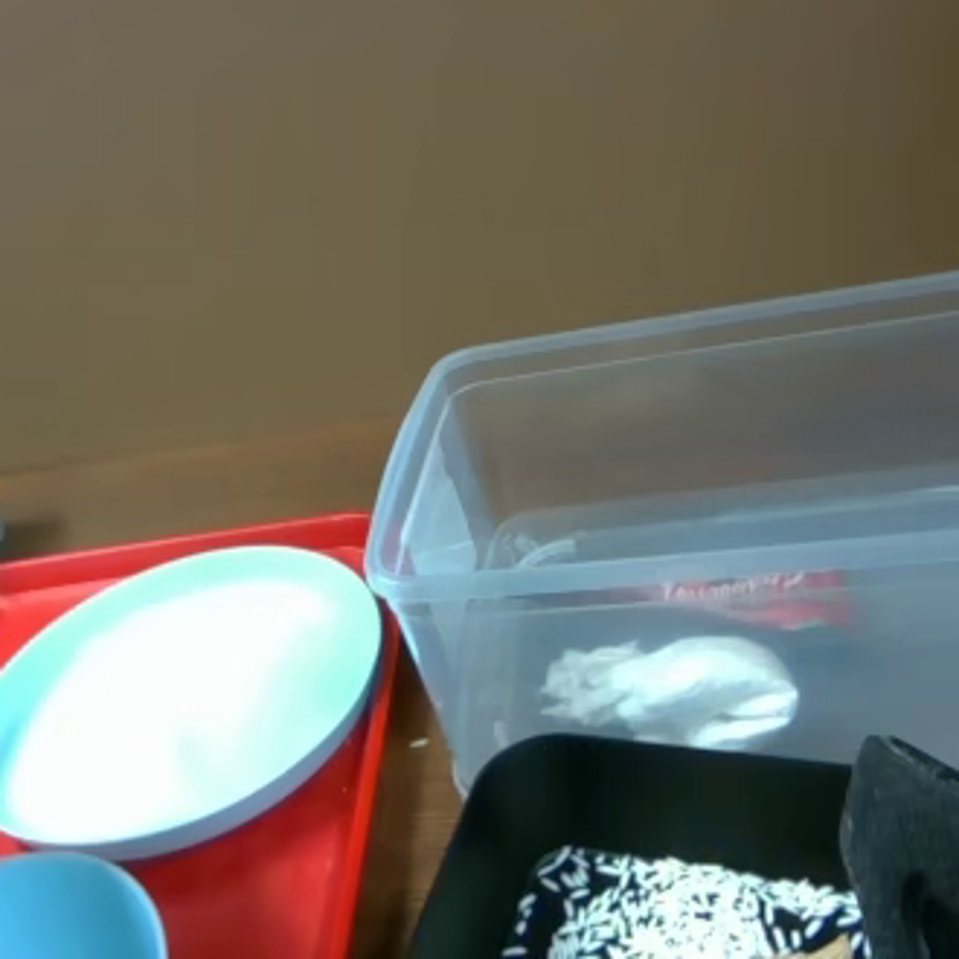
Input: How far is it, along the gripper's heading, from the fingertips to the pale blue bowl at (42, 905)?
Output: About 12.4 cm, forward only.
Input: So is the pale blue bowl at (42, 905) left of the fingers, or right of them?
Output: Easy: left.
